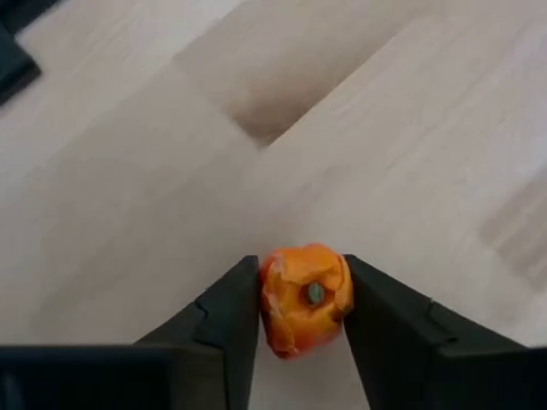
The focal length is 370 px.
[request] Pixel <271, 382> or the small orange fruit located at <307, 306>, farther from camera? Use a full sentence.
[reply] Looking at pixel <271, 382> and the small orange fruit located at <307, 306>, the one further back is pixel <271, 382>.
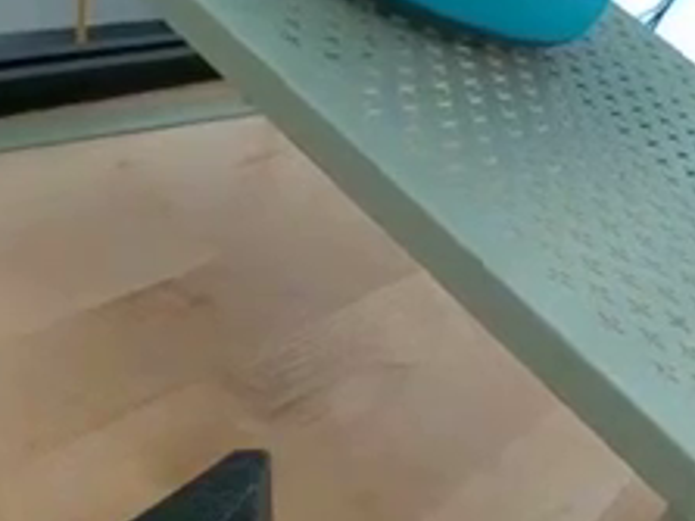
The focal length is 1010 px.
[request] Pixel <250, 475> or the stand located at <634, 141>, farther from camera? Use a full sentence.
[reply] Looking at pixel <250, 475> and the stand located at <634, 141>, the one further back is the stand located at <634, 141>.
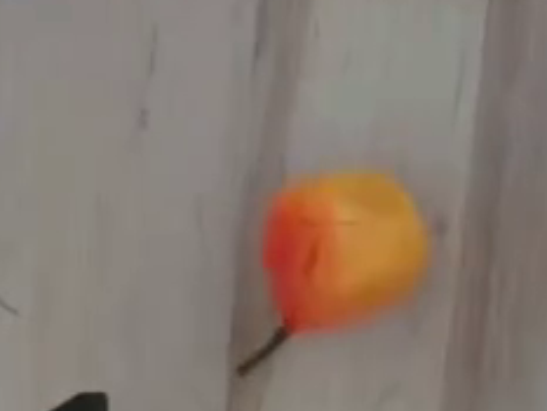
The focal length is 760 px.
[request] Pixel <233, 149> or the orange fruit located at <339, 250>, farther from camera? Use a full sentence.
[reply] Looking at pixel <233, 149> and the orange fruit located at <339, 250>, the one further back is pixel <233, 149>.
